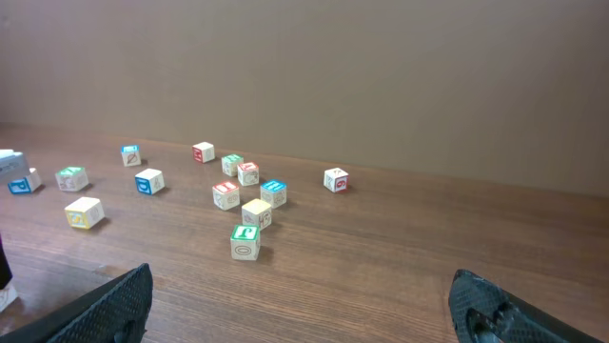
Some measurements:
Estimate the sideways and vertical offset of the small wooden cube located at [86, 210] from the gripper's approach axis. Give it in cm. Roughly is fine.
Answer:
To center the small wooden cube located at [86, 210] on the tool axis, the gripper moves 29 centimeters left and 14 centimeters down.
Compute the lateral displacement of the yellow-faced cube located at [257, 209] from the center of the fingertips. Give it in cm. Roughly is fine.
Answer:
For the fingers to line up with the yellow-faced cube located at [257, 209], the hand should shift 6 centimeters left.
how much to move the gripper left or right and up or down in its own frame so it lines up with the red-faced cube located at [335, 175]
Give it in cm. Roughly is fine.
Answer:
Aligning the claw with the red-faced cube located at [335, 175] in the end effector's frame takes 5 centimeters right and 15 centimeters down.
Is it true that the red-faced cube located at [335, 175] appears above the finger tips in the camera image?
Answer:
Yes.
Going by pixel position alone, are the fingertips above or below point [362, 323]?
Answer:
The fingertips appear above point [362, 323] in the shot.
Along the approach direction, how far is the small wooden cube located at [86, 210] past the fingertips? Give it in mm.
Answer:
The forward offset of the small wooden cube located at [86, 210] from the gripper's fingertips along the approach axis is 270 millimeters.
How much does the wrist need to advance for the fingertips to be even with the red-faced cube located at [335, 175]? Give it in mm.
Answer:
Depth-wise, along the approach, the red-faced cube located at [335, 175] lies in front of the fingers by 396 millimeters.
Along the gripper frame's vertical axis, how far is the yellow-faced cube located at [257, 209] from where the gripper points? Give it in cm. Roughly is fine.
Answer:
For the arm to point straight at the yellow-faced cube located at [257, 209], its up/down shift in the end effector's frame is 15 centimeters down.
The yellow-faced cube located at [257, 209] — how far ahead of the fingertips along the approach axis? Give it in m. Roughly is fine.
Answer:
Measured along the approach axis, the fingertips are short of the yellow-faced cube located at [257, 209] by 0.28 meters.
